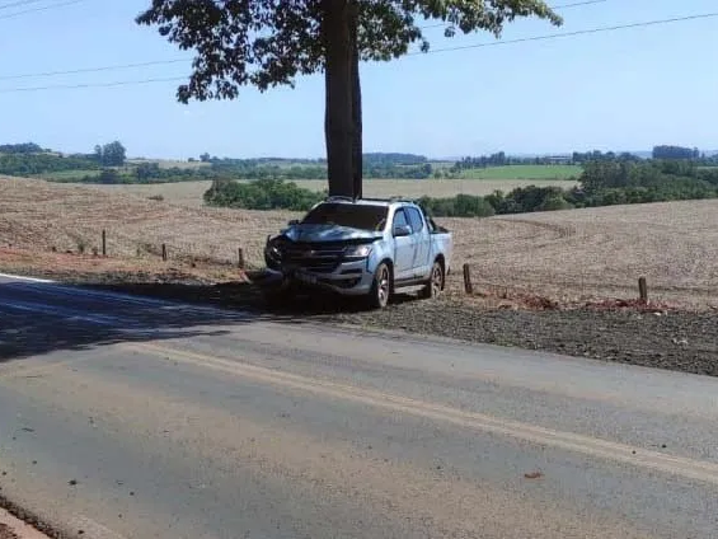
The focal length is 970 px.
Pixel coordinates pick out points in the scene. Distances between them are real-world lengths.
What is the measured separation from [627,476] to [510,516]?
110 cm

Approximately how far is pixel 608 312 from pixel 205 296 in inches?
280

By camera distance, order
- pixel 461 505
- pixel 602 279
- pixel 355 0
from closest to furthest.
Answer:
pixel 461 505 < pixel 355 0 < pixel 602 279

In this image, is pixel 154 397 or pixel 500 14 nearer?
pixel 154 397

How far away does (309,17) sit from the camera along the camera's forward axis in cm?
2035

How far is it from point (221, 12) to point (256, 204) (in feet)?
183

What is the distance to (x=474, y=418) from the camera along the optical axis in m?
7.65

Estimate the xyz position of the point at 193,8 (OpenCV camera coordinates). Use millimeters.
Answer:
(-3183, -5033, 18756)

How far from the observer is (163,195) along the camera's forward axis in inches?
2980

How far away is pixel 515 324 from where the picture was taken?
13.7m

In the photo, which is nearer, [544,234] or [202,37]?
[202,37]

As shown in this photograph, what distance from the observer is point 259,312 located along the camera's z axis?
15606 millimetres

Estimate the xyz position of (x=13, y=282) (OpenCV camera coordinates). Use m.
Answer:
(-7.01, 0.27, 19.80)

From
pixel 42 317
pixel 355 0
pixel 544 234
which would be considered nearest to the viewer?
pixel 42 317

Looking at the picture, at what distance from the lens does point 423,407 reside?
26.5 feet

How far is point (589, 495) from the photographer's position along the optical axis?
5692 millimetres

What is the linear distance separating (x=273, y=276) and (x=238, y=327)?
2.40 metres

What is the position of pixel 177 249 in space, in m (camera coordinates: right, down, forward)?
(-7.21, -0.78, 38.65)

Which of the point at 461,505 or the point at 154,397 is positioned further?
the point at 154,397

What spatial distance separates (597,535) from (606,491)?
30.3 inches

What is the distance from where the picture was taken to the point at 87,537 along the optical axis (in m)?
5.24

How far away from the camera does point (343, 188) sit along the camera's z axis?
19.5 m

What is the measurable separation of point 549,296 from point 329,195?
6174mm
